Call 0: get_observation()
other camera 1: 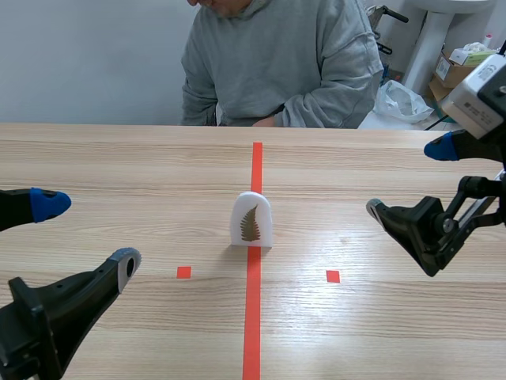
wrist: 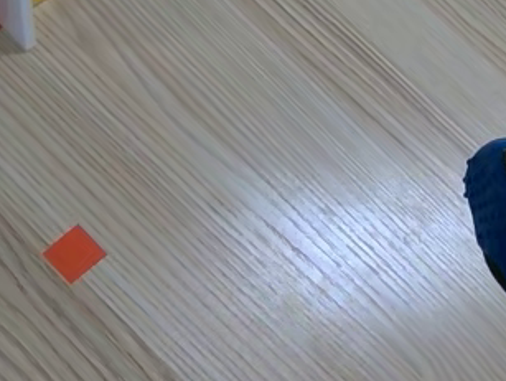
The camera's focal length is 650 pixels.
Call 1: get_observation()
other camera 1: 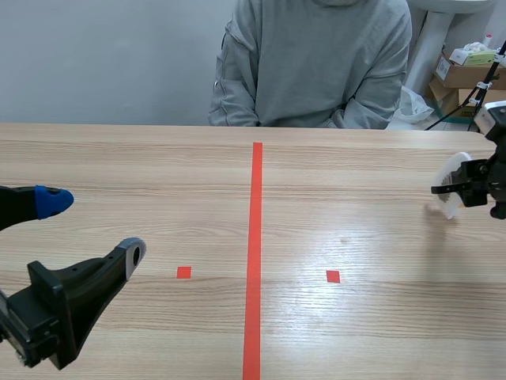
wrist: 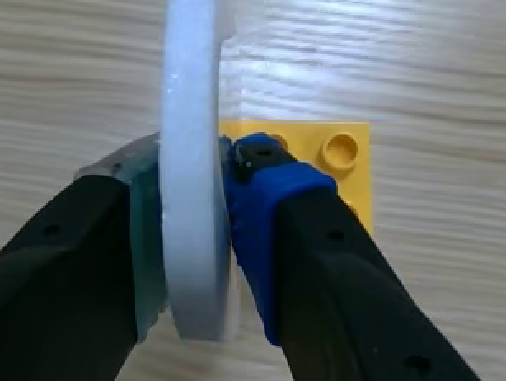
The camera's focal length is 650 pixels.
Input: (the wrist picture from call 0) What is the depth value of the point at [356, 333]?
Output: 31.3 cm
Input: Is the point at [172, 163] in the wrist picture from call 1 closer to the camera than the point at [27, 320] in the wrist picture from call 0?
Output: yes
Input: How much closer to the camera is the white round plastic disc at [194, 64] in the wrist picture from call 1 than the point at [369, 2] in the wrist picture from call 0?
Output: 27.6 cm
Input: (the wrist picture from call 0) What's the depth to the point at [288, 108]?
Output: 34.0 cm
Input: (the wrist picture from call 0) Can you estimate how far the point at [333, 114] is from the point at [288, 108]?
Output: 2.5 cm
